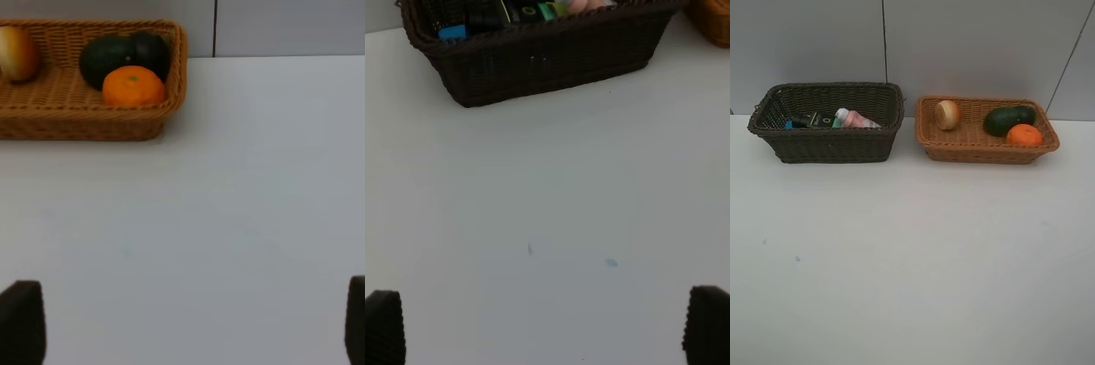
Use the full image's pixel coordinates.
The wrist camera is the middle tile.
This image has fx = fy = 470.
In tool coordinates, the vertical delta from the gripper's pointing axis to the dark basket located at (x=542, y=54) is 1.4 cm up.
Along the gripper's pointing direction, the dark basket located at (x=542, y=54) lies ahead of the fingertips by 38.4 cm.
